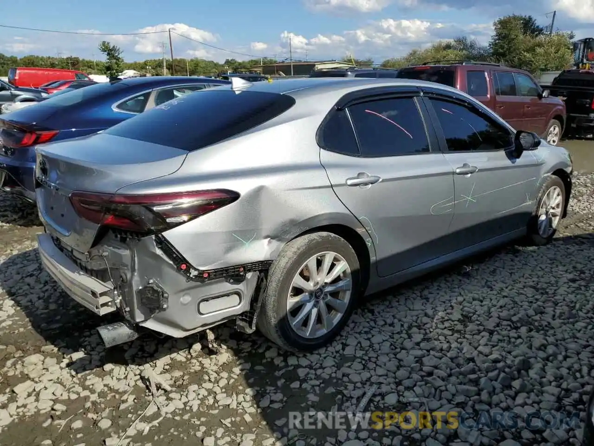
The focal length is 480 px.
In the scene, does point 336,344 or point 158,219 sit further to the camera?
point 336,344

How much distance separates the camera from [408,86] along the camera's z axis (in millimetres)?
3650

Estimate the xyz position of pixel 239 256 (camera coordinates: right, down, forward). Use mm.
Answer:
(-304, 177, 2547)

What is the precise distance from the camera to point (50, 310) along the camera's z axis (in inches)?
145

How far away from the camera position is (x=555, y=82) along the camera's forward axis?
43.8ft

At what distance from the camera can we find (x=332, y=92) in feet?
10.5

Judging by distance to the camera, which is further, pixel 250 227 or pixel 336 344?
pixel 336 344

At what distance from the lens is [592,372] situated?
2.86 m

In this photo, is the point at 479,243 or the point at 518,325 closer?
the point at 518,325

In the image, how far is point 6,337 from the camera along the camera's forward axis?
3.34m

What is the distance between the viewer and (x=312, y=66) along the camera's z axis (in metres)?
29.4

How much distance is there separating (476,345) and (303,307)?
1.19 m

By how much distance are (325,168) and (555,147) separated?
318 centimetres

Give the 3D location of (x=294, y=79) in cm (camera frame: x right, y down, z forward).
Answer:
(-2, -111, 374)

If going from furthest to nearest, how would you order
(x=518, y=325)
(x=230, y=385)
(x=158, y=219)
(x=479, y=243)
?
(x=479, y=243) → (x=518, y=325) → (x=230, y=385) → (x=158, y=219)

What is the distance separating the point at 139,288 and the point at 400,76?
8.39 m

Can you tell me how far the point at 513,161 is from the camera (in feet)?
13.9

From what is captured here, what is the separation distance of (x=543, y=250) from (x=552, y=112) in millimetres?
6990

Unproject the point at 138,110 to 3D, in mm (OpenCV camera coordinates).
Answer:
(-1923, -1366, 5871)

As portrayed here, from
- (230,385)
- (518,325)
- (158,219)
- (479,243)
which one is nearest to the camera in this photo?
(158,219)

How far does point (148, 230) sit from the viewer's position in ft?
7.64

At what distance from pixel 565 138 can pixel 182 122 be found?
13.2 meters

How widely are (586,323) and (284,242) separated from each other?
90.6 inches
